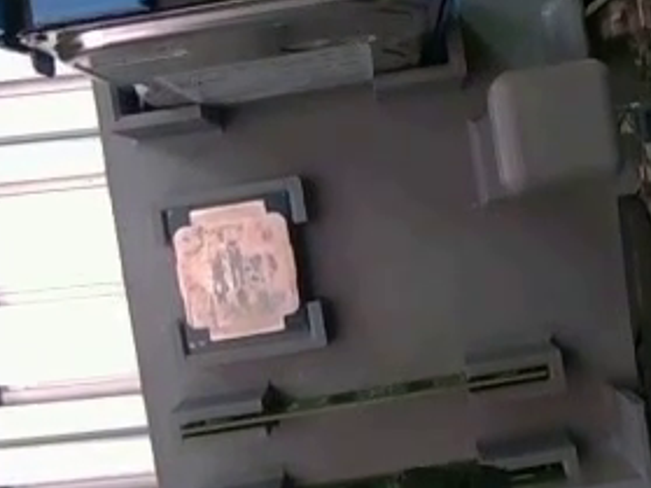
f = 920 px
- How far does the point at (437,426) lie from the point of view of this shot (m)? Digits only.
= 0.355
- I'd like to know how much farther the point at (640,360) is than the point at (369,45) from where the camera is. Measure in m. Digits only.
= 0.056
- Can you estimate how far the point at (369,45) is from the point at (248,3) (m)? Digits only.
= 0.061
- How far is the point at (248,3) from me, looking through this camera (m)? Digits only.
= 0.210
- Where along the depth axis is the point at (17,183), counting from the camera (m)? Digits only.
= 0.378
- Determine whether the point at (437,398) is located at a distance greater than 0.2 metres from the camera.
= Yep
